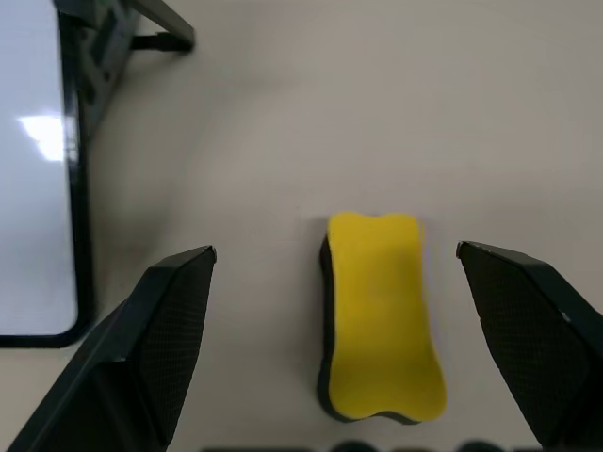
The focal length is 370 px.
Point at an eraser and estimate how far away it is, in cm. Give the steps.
Position in the image: (383, 314)
Edges: (381, 416), (385, 214)
Size in the image = sqrt((385 - 381)**2 + (416 - 214)**2) = 202 px
Physical size ~ 7.1 cm
Distance from the camera = focal length * physical size / size in the image = 370 * 7.1 / 202 = 13.0 cm
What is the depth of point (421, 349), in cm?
12.5
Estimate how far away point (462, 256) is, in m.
0.103
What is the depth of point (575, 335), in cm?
6.1
